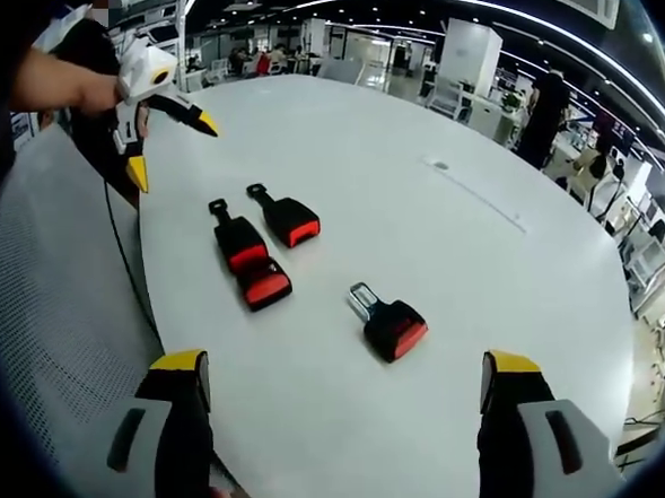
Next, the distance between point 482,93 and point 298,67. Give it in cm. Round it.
That's roughly 353 centimeters.
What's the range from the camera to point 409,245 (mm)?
It's about 321 millimeters away.
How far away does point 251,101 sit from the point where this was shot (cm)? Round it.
82 centimeters, roughly.
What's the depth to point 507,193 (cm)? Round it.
It's roughly 51 centimeters from the lens.
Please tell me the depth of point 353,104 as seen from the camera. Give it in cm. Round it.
That's 85 centimeters.
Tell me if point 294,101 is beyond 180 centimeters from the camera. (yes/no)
no
